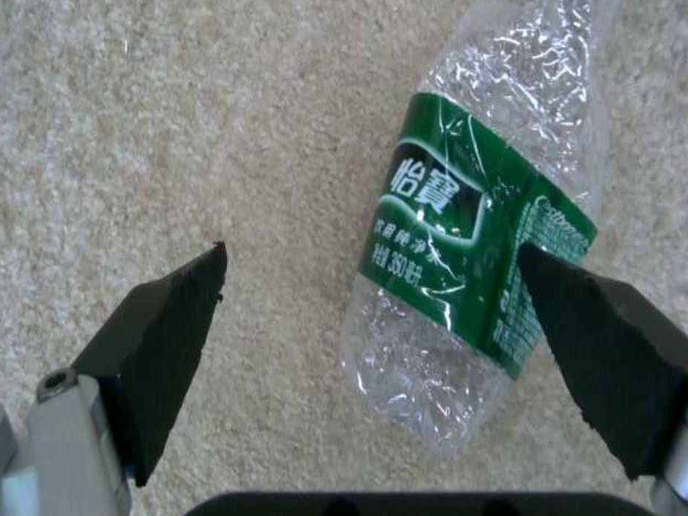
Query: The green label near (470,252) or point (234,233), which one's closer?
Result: The green label near (470,252).
